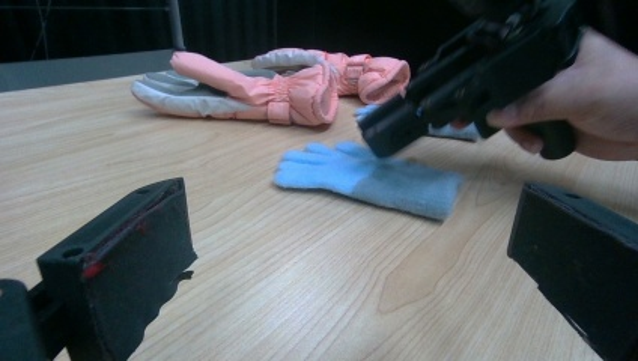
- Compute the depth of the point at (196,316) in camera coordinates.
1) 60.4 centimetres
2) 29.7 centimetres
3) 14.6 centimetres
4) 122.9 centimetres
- 3
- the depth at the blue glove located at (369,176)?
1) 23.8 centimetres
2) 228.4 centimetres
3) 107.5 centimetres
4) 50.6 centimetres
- 1
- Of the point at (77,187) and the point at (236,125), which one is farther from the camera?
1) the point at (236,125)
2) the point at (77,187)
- 1
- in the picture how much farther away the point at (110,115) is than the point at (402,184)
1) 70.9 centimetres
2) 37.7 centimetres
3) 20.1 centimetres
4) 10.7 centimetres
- 4
